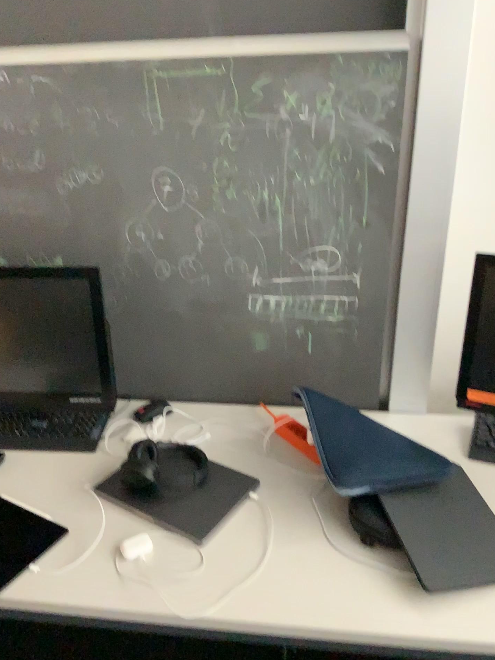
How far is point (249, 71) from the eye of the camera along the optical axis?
4.14ft

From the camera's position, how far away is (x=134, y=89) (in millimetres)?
1310

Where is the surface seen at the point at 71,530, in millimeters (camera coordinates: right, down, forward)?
(-358, 408, 1143)

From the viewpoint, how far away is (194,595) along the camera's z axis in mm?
1002

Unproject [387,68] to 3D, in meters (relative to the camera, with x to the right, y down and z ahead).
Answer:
(0.31, -0.58, 1.22)

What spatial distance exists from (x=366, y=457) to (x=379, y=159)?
681 millimetres

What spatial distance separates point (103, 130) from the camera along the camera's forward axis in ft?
4.46

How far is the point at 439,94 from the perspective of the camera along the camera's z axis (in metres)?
1.29

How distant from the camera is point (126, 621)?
1.02 metres

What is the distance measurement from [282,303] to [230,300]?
0.14 m

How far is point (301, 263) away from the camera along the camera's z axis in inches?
56.3

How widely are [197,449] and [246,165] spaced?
2.31 feet

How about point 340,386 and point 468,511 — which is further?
point 340,386

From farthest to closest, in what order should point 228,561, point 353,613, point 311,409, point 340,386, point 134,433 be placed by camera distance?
point 340,386 > point 134,433 > point 311,409 > point 228,561 > point 353,613

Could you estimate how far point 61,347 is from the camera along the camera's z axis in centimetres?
139

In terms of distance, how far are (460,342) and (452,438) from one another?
0.39 meters

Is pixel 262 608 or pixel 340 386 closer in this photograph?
pixel 262 608

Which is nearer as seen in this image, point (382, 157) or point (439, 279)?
point (382, 157)

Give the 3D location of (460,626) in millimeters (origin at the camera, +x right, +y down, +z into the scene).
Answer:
(357, 498, 946)

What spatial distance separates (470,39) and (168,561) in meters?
1.40

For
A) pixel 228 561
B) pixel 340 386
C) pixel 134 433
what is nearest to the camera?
pixel 228 561

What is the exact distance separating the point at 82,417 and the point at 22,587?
52 cm

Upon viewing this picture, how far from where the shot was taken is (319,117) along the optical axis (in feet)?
4.20
